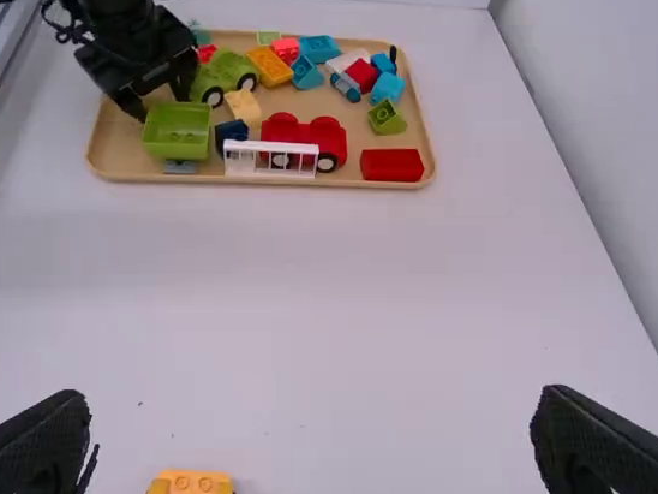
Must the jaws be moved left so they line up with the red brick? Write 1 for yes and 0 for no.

0

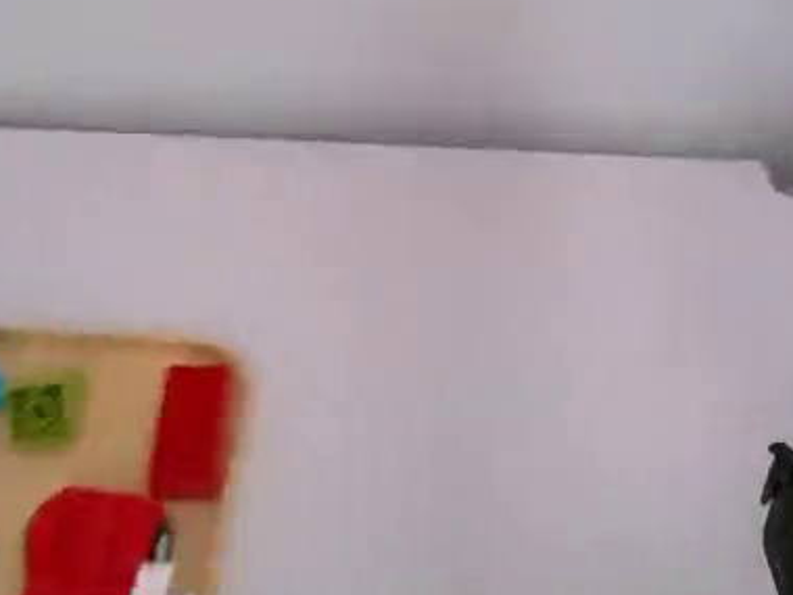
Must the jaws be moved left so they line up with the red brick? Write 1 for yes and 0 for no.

1

